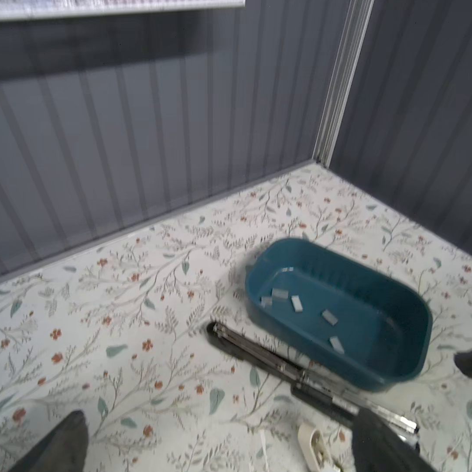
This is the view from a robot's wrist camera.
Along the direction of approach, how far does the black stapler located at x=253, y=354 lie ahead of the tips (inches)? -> 9.5 in
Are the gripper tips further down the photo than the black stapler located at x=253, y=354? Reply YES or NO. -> YES
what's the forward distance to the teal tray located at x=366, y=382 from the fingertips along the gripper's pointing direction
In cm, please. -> 19.8 cm
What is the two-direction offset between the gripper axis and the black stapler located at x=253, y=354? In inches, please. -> 2.0 in to the right, then 8.0 in down
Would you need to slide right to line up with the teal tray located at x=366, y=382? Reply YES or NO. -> YES
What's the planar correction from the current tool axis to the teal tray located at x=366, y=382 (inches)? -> 7.3 in to the right, then 8.1 in down
